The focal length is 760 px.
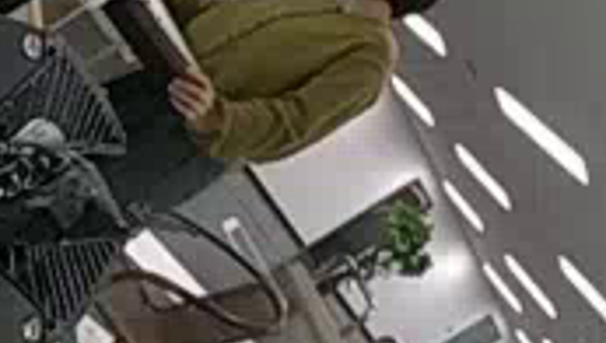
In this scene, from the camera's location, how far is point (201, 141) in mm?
1561

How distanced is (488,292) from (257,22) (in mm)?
7055

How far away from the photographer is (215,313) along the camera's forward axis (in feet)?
6.761

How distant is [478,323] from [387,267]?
122.8cm

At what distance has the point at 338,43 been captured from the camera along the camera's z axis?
68.09 inches

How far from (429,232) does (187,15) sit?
6.605 metres

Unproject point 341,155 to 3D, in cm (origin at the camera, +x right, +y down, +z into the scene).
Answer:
(44.0, -16.9, 831.1)

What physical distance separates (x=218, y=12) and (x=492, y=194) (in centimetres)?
651.0

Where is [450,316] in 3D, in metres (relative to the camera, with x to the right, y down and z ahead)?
(1.628, 1.598, 8.230)

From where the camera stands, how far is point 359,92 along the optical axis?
5.592ft

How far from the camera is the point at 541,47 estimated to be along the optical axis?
5.148 metres

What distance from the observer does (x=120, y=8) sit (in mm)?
1364

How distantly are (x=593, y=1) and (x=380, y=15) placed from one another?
2778 mm

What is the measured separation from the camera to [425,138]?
27.708 ft

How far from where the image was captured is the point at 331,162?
8.295 meters

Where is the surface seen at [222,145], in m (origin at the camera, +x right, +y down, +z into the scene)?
(-0.159, -0.053, 1.565)

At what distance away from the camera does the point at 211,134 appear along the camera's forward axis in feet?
5.037
